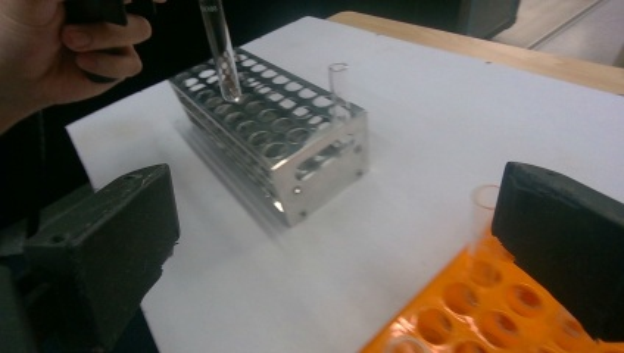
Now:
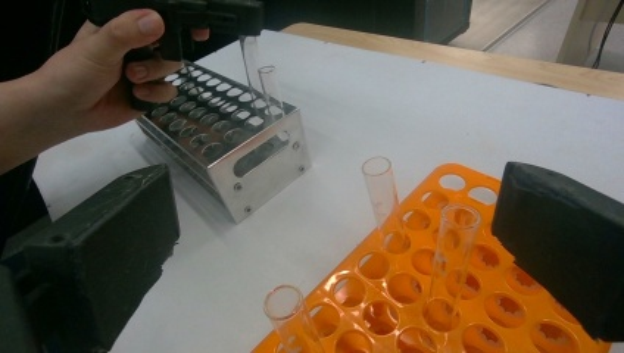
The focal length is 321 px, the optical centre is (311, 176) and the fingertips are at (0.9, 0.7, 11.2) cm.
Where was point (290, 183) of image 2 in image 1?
[346, 187]
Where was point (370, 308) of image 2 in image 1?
[458, 346]
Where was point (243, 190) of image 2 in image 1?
[302, 194]
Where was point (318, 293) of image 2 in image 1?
[396, 322]
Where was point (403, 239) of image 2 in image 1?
[493, 270]
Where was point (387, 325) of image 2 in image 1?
out of view
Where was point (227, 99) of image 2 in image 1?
[285, 94]
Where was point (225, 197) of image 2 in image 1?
[284, 201]
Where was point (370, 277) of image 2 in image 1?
[457, 311]
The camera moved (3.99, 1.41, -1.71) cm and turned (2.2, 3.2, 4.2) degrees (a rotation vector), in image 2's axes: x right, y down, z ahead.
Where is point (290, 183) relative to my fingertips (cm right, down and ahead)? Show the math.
Same point in image 1: (346, 187)
Lens distortion: small
With the camera's turn undone = (346, 187) rotated by (-2.2, -3.2, -4.2) degrees = (329, 197)
Disparity in x = 329 - 290 = 39 px
Pixels from centre = 329 - 311 = 18 px
Depth = (focal length × move right - pixels from centre × move ahead) / disparity = (321 × 3.99 - 18 × (-1.71)) / 39 = (1280.79 - (-30.78)) / 39 = 1311.57 / 39 = 33.6 cm
Right of the camera = (x - centre x) × depth / focal length = (290 - 311) × 33.6 / 321 = -2.2 cm
Down from the camera = (y - centre y) × depth / focal length = (183 - 176) × 33.6 / 321 = 0.7 cm
From the fingertips = (right, down, depth) - fingertips = (-2.2, 0.7, 33.6) - (0.9, 0.7, 11.2) = (-3.1, 0.0, 22.4) cm
Would closing now pinch that exact spot? no
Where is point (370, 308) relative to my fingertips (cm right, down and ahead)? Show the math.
Same point in image 1: (458, 346)
Lens distortion: small
With the camera's turn undone = (458, 346) rotated by (-2.2, -3.2, -4.2) degrees = (452, 347)
Disparity in x = 452 - 370 = 82 px
Pixels from centre = 452 - 311 = 141 px
Depth = (focal length × move right - pixels from centre × move ahead) / disparity = (321 × 3.99 - 141 × (-1.71)) / 82 = (1280.79 - (-241.11)) / 82 = 1521.9 / 82 = 18.6 cm
Right of the camera = (x - centre x) × depth / focal length = (370 - 311) × 18.6 / 321 = 3.4 cm
Down from the camera = (y - centre y) × depth / focal length = (308 - 176) × 18.6 / 321 = 7.6 cm
From the fingertips = (right, down, depth) - fingertips = (3.4, 7.6, 18.6) - (0.9, 0.7, 11.2) = (2.5, 6.9, 7.4) cm
Would closing now pinch that exact spot? no
